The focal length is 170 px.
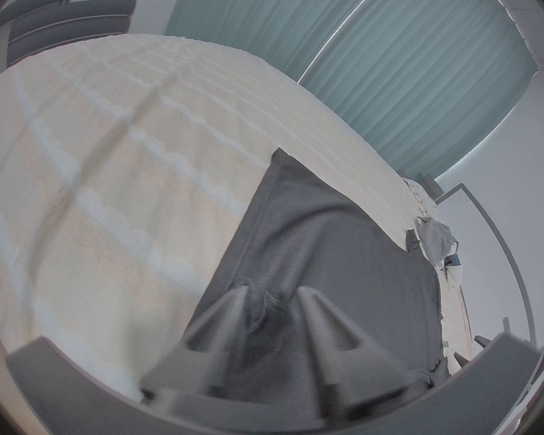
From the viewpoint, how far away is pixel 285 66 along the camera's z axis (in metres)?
1.118

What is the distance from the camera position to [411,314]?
0.219 meters

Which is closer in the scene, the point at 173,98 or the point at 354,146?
the point at 173,98

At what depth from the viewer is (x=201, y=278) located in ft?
0.348

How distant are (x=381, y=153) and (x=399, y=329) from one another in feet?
5.655

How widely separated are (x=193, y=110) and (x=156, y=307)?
226mm

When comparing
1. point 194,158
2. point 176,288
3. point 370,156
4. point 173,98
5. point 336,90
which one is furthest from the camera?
point 336,90

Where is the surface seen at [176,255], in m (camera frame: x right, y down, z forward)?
(-0.065, 0.027, 0.104)

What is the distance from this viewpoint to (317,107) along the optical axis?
659 millimetres

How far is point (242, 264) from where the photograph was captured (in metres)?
0.122

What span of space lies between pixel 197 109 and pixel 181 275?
0.214m

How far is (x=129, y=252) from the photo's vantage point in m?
0.086

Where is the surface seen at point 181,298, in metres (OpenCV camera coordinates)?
(-0.057, 0.052, 0.093)

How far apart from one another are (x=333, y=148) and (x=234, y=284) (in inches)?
16.77

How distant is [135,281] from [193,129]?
16.7 centimetres

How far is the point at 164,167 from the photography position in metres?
0.128

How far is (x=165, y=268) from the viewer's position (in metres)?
0.096

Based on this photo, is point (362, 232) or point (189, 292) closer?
point (189, 292)

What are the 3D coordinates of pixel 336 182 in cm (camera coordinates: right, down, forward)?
(12.3, -6.5, 30.0)

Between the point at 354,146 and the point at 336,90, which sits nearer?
the point at 354,146

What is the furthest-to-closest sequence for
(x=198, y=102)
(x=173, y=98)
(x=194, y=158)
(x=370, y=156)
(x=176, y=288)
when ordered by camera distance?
(x=370, y=156) > (x=198, y=102) > (x=173, y=98) > (x=194, y=158) > (x=176, y=288)

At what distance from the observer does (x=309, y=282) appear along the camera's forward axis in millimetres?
145

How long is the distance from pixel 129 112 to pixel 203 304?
0.198m
